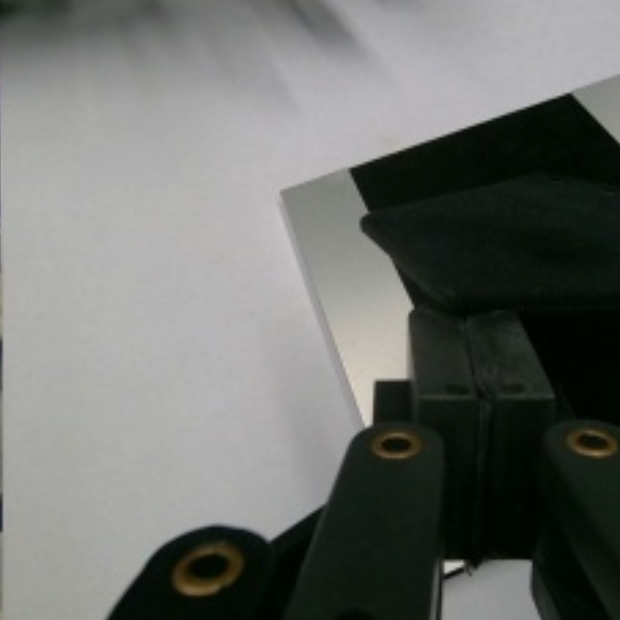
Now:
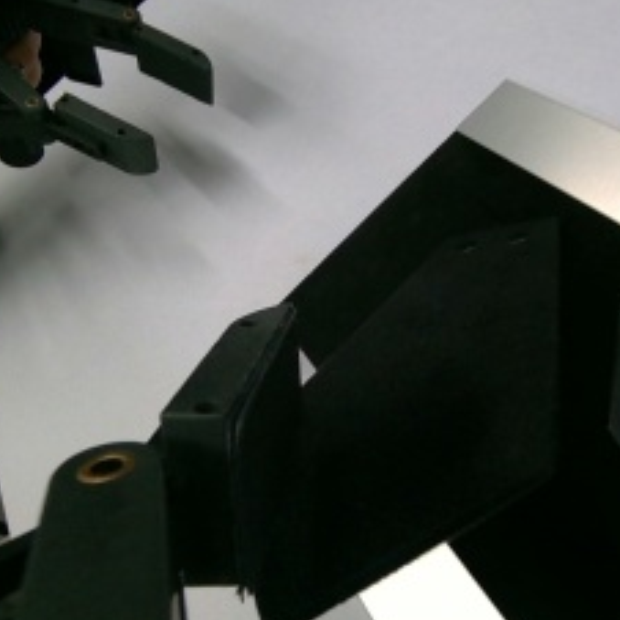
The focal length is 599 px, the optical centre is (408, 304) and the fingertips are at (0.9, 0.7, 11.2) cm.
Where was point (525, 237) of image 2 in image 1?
[613, 193]
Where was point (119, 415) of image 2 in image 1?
[154, 201]
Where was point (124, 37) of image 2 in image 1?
out of view
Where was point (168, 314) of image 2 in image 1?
[238, 135]
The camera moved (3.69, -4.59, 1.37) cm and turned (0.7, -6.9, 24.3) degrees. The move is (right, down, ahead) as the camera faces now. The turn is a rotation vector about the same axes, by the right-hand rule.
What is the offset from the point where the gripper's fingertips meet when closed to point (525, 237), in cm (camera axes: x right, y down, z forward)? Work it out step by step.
Same point in image 1: (613, 193)
Lens distortion: small
Without the rotation = (613, 193) rotated by (-0.7, 6.9, -24.3) degrees = (628, 103)
Parallax in y = 103 − 237 = -134 px
Pixels from centre = 103 − 304 = -201 px
Depth = (focal length × move down − pixels from centre × move ahead) ÷ parallax = (599 × (-4.59) − (-201) × 1.37) ÷ (-134) = (-2749.41 − (-275.37)) ÷ (-134) = -2474.04 ÷ (-134) = 18.5 cm
Right of the camera = (x − centre x) × depth ÷ focal length = (525 − 408) × 18.5 ÷ 599 = 3.6 cm
Down from the camera = (y − centre y) × depth ÷ focal length = (237 − 304) × 18.5 ÷ 599 = -2.1 cm
Offset = (right, down, depth) − fingertips = (3.6, -2.1, 18.5) − (0.9, 0.7, 11.2) = (2.7, -2.8, 7.3) cm
Is that point where the fingertips would close? no
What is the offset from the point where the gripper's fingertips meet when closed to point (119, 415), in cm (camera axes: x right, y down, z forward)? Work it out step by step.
Same point in image 1: (154, 201)
Lens distortion: small
Without the rotation = (154, 201) rotated by (-0.7, 6.9, -24.3) degrees = (217, 306)
Parallax in y = 306 − 415 = -109 px
Pixels from centre = 306 − 304 = 2 px
Depth = (focal length × move down − pixels from centre × move ahead) ÷ parallax = (599 × (-4.59) − 2 × 1.37) ÷ (-109) = (-2749.41 − 2.74) ÷ (-109) = -2752.15 ÷ (-109) = 25.2 cm
Right of the camera = (x − centre x) × depth ÷ focal length = (119 − 408) × 25.2 ÷ 599 = -12.2 cm
Down from the camera = (y − centre y) × depth ÷ focal length = (415 − 304) × 25.2 ÷ 599 = 4.7 cm
Offset = (right, down, depth) − fingertips = (-12.2, 4.7, 25.2) − (0.9, 0.7, 11.2) = (-13.1, 4.0, 14.0) cm
Is that point where the fingertips would close? no
